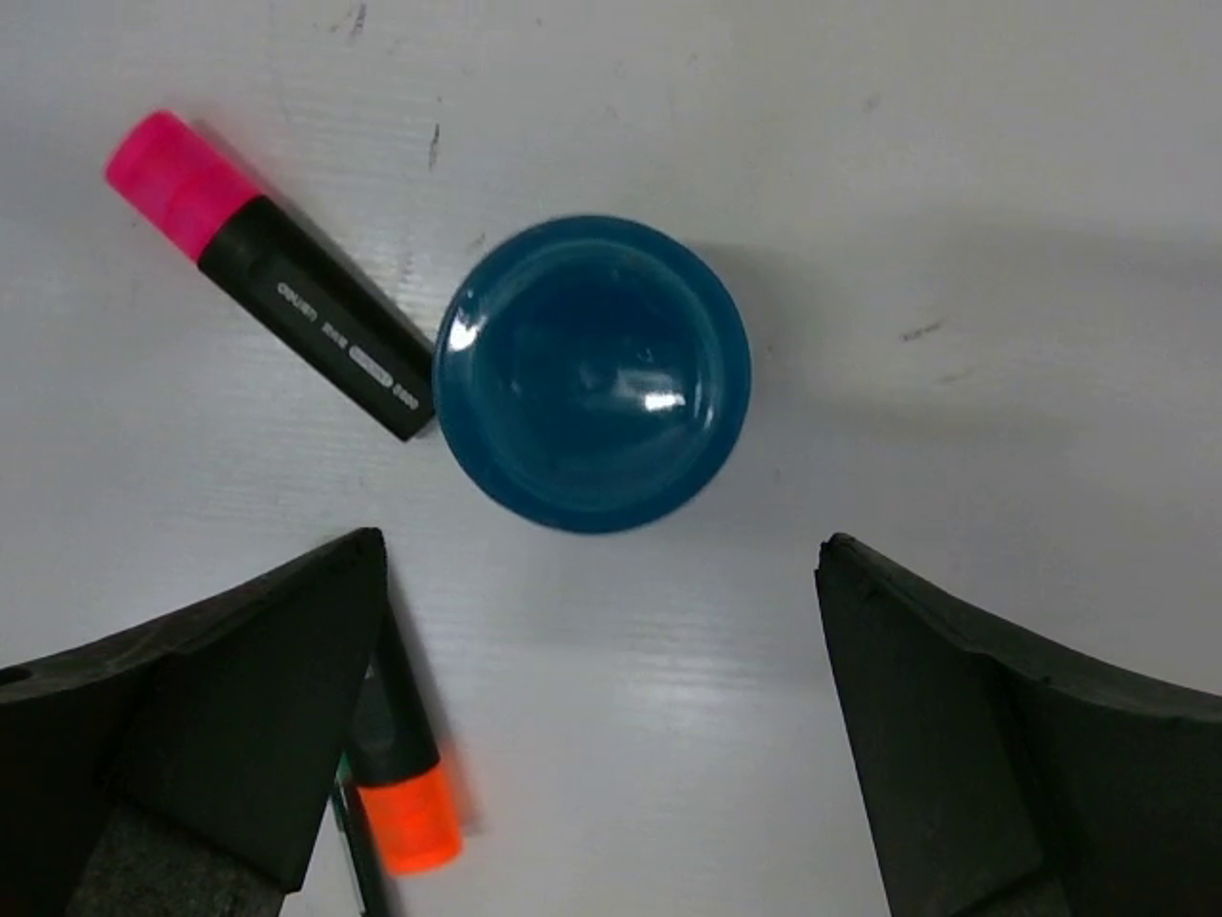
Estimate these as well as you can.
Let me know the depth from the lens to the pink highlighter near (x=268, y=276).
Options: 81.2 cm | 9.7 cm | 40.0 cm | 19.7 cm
19.7 cm
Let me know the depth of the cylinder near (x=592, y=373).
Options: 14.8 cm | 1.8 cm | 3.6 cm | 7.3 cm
14.8 cm
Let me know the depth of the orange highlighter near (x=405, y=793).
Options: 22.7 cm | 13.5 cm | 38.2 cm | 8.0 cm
22.7 cm
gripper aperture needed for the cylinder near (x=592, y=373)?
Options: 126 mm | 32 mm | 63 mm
63 mm
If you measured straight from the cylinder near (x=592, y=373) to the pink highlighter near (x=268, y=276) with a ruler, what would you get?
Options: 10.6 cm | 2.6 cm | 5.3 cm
10.6 cm
